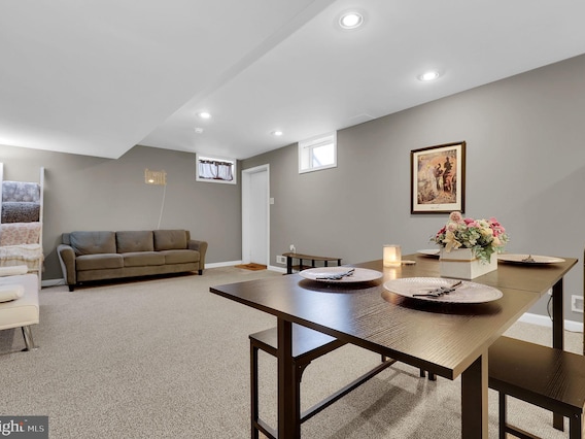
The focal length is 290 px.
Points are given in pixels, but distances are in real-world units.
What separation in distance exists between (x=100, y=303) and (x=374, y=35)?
4.01m

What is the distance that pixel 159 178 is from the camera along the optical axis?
5736 millimetres

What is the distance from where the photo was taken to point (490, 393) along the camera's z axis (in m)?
1.79

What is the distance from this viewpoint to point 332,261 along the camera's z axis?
452 cm

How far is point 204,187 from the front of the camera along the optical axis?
246 inches

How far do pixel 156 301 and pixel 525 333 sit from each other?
3877mm

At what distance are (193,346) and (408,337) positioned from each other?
2183mm

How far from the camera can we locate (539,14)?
1.94 m

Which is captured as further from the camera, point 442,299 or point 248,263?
point 248,263

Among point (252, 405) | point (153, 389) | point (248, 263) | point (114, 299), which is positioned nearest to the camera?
point (252, 405)

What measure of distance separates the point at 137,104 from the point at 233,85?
95 cm

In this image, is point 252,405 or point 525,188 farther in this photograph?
point 525,188

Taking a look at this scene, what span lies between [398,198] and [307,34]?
225 centimetres

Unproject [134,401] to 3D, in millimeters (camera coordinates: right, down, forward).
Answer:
(-852, 985, 1632)

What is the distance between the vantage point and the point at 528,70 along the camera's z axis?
8.74ft

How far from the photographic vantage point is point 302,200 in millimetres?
5204

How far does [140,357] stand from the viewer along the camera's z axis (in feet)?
7.13

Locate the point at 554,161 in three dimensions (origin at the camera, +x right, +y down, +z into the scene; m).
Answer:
(2.38, -0.53, 2.54)

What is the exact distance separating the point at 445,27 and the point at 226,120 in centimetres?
290

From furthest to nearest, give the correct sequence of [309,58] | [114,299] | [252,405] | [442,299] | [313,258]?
[313,258], [114,299], [309,58], [252,405], [442,299]

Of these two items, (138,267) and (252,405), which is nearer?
(252,405)

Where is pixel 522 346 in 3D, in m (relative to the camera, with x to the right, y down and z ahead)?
(0.89, 0.49, 1.08)

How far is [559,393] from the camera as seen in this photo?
0.80 meters
